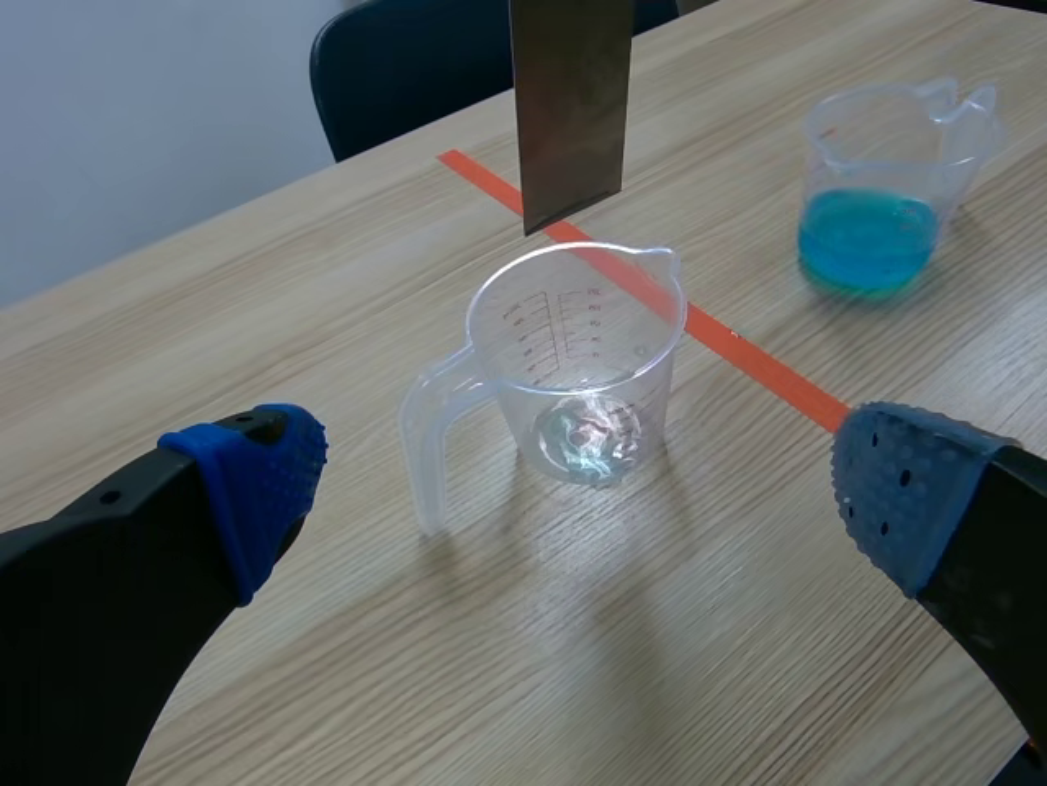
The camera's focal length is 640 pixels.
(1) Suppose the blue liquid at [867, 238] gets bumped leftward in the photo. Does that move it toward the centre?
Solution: Yes.
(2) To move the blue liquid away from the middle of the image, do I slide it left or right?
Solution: Right.
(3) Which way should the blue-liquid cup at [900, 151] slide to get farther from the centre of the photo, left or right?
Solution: Right.
